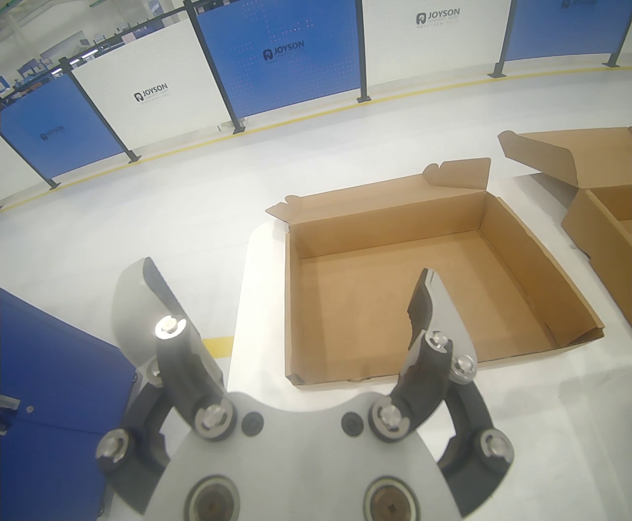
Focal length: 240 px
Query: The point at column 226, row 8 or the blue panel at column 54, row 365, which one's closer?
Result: the blue panel at column 54, row 365
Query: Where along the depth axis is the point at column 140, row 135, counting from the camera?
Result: 2.90 m
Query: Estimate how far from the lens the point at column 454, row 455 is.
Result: 0.06 m
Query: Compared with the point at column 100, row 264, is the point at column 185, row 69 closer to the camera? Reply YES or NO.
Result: NO
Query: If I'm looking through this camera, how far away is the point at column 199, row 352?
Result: 0.08 m
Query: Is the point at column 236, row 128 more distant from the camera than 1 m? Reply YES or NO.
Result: YES
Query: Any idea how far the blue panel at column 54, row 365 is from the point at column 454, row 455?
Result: 1.17 m
